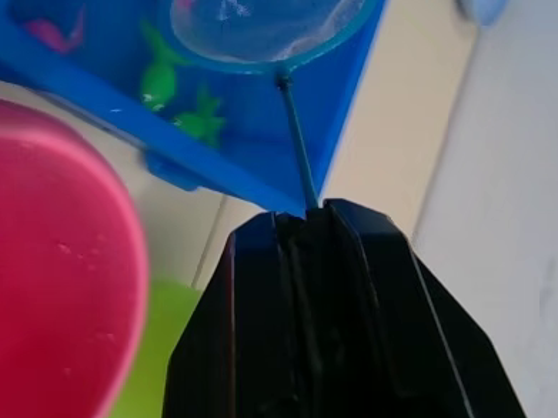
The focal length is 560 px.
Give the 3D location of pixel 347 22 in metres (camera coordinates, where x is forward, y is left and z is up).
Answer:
(0.197, -0.024, 0.066)

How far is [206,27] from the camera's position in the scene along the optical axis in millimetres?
196

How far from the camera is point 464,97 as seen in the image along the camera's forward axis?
682 millimetres

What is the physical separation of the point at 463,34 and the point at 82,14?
1.748 ft

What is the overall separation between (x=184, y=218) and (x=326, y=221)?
0.745 ft

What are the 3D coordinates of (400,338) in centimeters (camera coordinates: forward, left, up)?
(6.1, -1.3, -1.4)

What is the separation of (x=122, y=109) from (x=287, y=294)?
111 mm

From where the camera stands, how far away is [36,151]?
14.1 cm

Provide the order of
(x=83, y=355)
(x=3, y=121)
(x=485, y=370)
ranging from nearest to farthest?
(x=485, y=370) → (x=3, y=121) → (x=83, y=355)

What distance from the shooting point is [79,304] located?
7.22 inches

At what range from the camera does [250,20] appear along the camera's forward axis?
21.6 cm

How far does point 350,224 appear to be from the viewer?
0.076 metres

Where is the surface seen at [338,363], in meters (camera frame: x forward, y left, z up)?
(0.066, -0.007, -0.018)

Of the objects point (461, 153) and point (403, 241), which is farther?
point (461, 153)

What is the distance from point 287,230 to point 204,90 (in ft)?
0.697

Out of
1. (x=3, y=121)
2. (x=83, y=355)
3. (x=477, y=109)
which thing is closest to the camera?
(x=3, y=121)

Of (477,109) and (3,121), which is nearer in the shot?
(3,121)

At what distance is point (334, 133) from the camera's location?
0.268 m

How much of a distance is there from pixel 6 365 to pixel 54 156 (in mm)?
81

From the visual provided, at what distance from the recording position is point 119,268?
17.3 centimetres

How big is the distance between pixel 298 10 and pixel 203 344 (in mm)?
173

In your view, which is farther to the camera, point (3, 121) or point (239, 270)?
point (3, 121)

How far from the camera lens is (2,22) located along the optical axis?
125 millimetres
